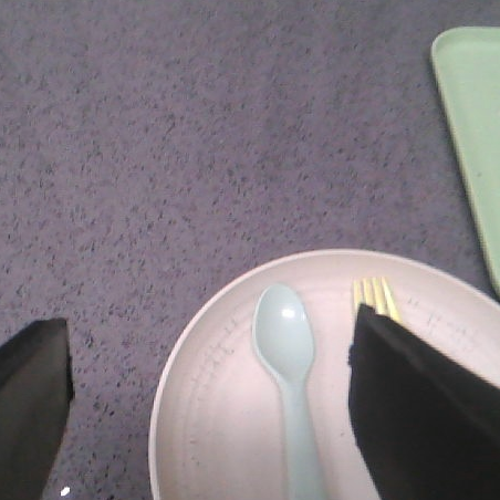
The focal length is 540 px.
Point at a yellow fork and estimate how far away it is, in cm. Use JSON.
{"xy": [377, 295], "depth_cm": 30.4}
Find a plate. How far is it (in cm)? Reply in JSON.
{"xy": [230, 426], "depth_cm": 27.4}
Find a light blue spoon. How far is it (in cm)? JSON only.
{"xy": [291, 361], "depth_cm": 28.6}
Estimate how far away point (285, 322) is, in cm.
29.6
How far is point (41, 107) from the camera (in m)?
0.408
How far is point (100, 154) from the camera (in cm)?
37.9
